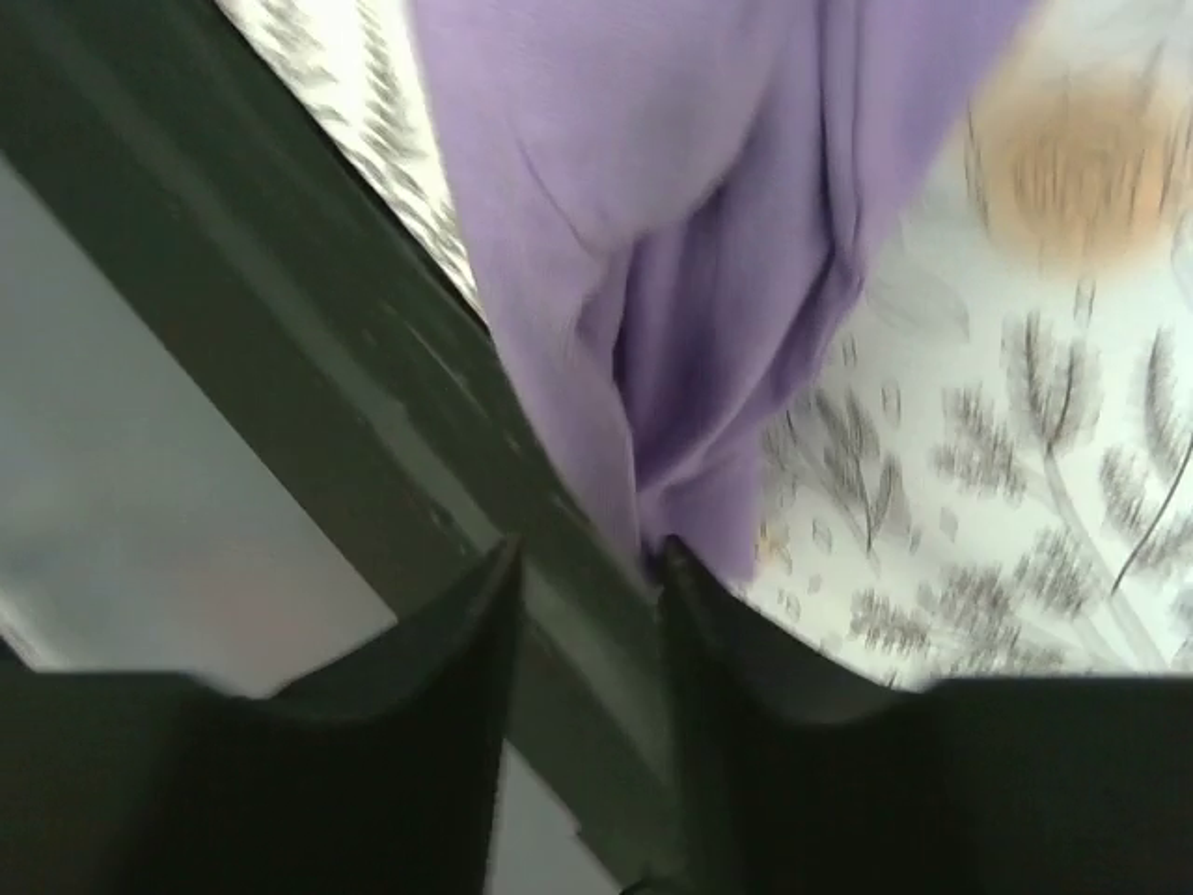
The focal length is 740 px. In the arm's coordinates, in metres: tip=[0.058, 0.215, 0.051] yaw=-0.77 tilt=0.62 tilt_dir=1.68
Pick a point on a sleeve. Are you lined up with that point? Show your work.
Sleeve: at (589, 116)
Spot straight below the gripper: (628, 510)
Gap right in the image ≈ -0.016 m
Gap up in the image ≈ 0.078 m
Image right, in the arm's axes = (cos(yaw), sin(yaw)) = (cos(-0.77), sin(-0.77)) = (0.718, -0.696)
Image up, in the arm's axes = (-sin(yaw), cos(yaw)) = (0.696, 0.718)
Move = gap right × image right + gap up × image up = -0.016 × (0.718, -0.696) + 0.078 × (0.696, 0.718) = (0.043, 0.067) m
New position = tip + move = (0.058, 0.215) + (0.043, 0.067) = (0.101, 0.282) m
Distance to move = √(0.043² + 0.067²) = 0.080 m
Lined up (within 0.02 m)? 0.080 ≥ 0.02, so no
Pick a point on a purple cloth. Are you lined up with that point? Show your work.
Purple cloth: at (681, 176)
Spot straight below the gripper: (628, 510)
Gap right in the image ≈ 0.003 m
Gap up in the image ≈ 0.069 m
Image right, in the arm's axes = (cos(yaw), sin(yaw)) = (cos(-0.77), sin(-0.77)) = (0.718, -0.696)
Image up, in the arm's axes = (-sin(yaw), cos(yaw)) = (0.696, 0.718)
Move = gap right × image right + gap up × image up = 0.003 × (0.718, -0.696) + 0.069 × (0.696, 0.718) = (0.050, 0.047) m
New position = tip + move = (0.058, 0.215) + (0.050, 0.047) = (0.108, 0.262) m
Distance to move = √(0.050² + 0.047²) = 0.069 m
Lined up (within 0.02 m)? 0.069 ≥ 0.02, so no
